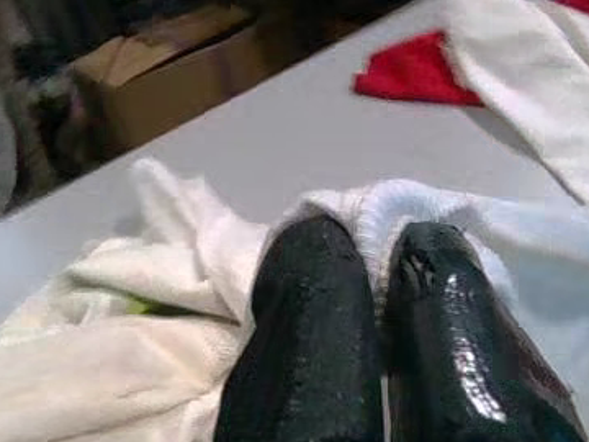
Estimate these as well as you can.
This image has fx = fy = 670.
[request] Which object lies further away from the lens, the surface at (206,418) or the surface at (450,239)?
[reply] the surface at (206,418)
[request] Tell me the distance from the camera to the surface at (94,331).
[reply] 0.309 m
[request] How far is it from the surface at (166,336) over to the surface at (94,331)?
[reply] 0.033 m
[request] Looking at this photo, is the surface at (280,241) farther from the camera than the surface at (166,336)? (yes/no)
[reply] no
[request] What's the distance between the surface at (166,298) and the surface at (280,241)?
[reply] 0.262 m
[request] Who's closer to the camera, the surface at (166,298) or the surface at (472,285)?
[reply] the surface at (472,285)
